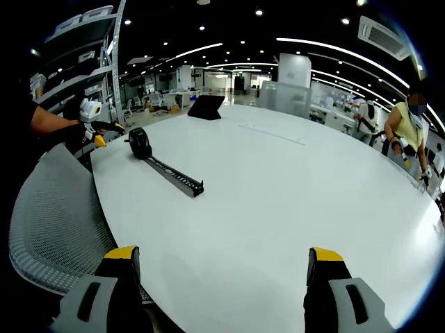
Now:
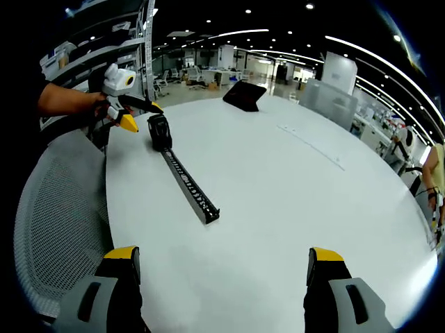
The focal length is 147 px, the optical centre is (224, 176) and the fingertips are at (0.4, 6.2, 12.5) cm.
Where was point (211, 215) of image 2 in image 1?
[197, 188]
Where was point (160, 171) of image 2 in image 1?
[145, 172]
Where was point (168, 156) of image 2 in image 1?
[151, 160]
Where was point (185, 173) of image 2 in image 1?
[168, 168]
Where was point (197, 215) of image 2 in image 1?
[185, 193]
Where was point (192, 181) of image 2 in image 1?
[175, 171]
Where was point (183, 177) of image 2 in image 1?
[167, 171]
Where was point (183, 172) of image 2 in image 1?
[166, 167]
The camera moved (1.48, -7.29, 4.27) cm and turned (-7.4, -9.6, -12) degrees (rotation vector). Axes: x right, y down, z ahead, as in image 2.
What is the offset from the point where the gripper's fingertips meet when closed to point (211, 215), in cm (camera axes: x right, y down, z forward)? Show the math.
Match in image 1: (197, 188)
Lens distortion: small
Without the rotation = (197, 188) rotated by (7.4, 9.6, 12) degrees = (222, 166)
Disparity in y = 166 - 215 = -49 px
Pixels from centre = 166 - 176 = -10 px
Depth = (focal length · move down - pixels from centre · move ahead) / disparity = (147 · (-7.29) - (-10) · 4.27) / (-49) = (-1071.63 - (-42.7)) / (-49) = -1028.93 / (-49) = 21.0 cm
Right of the camera = (x - centre x) · depth / focal length = (211 - 224) · 21.0 / 147 = -1.9 cm
Down from the camera = (y - centre y) · depth / focal length = (215 - 176) · 21.0 / 147 = 5.6 cm
From the fingertips = (right, down, depth) - fingertips = (-1.9, 5.6, 21.0) - (0.4, 6.2, 12.5) = (-2.3, -0.6, 8.5) cm
Between the fingers? no
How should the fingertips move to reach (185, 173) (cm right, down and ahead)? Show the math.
Match in image 1: (168, 168)
Lens distortion: small
Without the rotation = (168, 168) rotated by (7.4, 9.6, 12) degrees = (199, 141)
Disparity in y = 141 - 173 = -32 px
Pixels from centre = 141 - 176 = -35 px
Depth = (focal length · move down - pixels from centre · move ahead) / disparity = (147 · (-7.29) - (-35) · 4.27) / (-32) = (-1071.63 - (-149.45)) / (-32) = -922.18 / (-32) = 28.8 cm
Right of the camera = (x - centre x) · depth / focal length = (185 - 224) · 28.8 / 147 = -7.6 cm
Down from the camera = (y - centre y) · depth / focal length = (173 - 176) · 28.8 / 147 = -0.6 cm
From the fingertips = (right, down, depth) - fingertips = (-7.6, -0.6, 28.8) - (0.4, 6.2, 12.5) = (-8.0, -6.8, 16.3) cm
Between the fingers? no
